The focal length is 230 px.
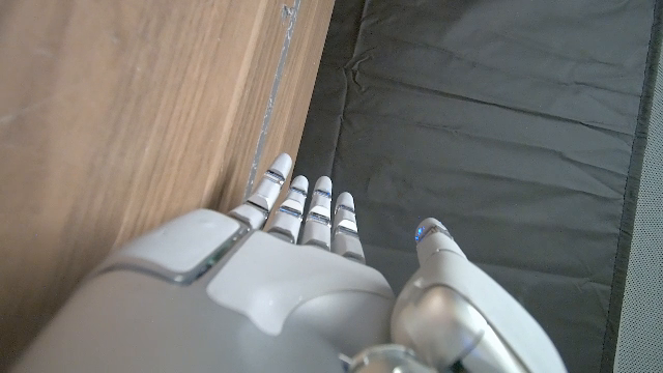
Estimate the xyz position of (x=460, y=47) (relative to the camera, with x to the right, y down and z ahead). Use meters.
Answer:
(0.322, -0.351, 0.592)

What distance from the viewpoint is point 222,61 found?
0.471 feet

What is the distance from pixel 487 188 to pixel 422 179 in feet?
0.539

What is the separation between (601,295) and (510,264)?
9.40 inches

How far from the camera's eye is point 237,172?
0.686ft

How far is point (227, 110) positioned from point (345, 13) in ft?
1.893

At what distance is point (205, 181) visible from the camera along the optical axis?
15.7 centimetres

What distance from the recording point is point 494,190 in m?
0.569

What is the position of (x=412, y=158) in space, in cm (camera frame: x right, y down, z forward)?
(19.1, -8.4, 56.7)

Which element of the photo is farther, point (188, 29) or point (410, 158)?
point (410, 158)

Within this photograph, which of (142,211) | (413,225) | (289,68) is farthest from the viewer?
(413,225)

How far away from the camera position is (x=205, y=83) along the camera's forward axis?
13.2 centimetres

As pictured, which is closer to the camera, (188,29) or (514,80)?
(188,29)

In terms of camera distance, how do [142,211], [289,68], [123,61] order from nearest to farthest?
[123,61]
[142,211]
[289,68]

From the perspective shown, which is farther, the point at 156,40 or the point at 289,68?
the point at 289,68

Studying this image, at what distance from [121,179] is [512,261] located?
0.713 m

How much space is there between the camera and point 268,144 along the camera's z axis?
0.284 meters

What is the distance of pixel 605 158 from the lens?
58.6 centimetres

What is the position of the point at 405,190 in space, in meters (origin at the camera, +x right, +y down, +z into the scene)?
(0.171, -0.010, 0.559)

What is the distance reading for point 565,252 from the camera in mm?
567

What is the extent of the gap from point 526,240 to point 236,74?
0.696 meters

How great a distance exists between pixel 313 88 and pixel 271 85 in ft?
0.996

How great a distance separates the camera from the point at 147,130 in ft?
0.326
